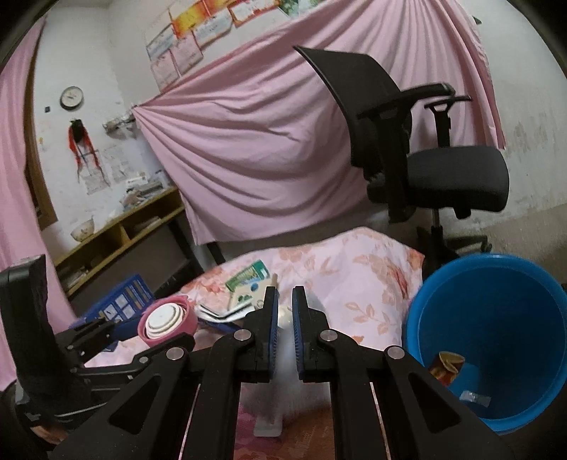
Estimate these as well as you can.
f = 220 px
(1) does the point at (x=335, y=220) sit further than 2300 mm away from the lens
Solution: Nope.
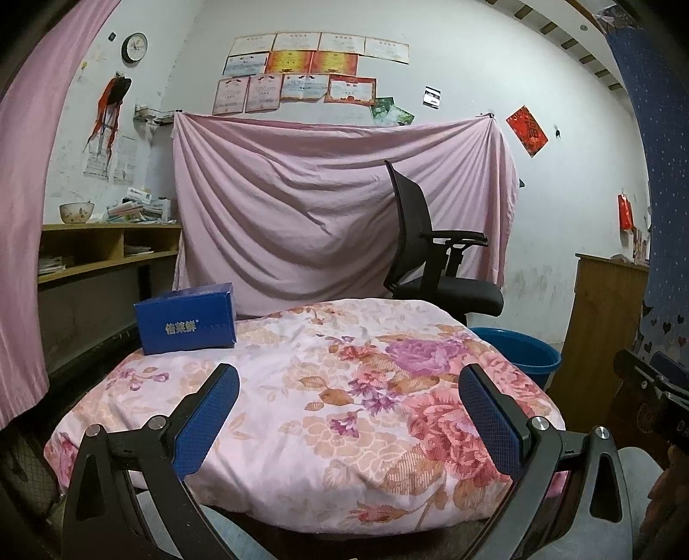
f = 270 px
(2) does the point at (x=206, y=100) sit further than 700 mm away from the lens
Solution: Yep.
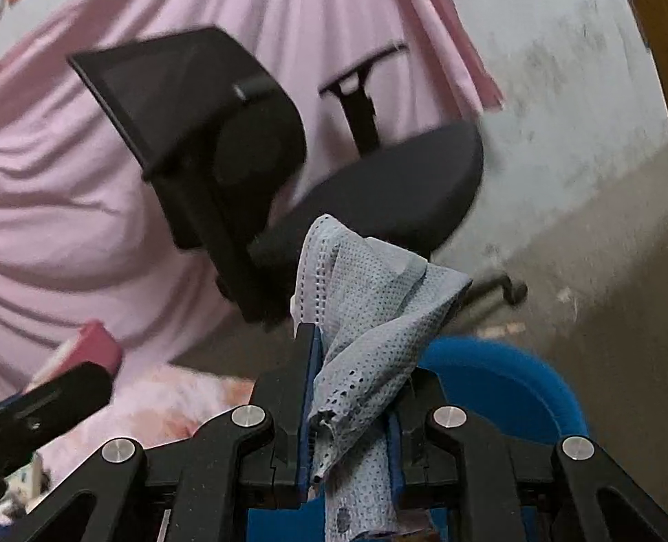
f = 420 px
(3) does the point at (x=0, y=220) sit further than 2000 mm away from the lens
Solution: Nope.
